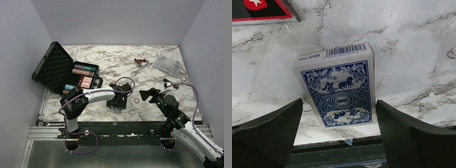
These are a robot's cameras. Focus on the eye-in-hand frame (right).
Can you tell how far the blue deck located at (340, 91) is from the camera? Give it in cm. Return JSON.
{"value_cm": 12.7}
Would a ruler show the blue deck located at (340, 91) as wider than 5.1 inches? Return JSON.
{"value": false}
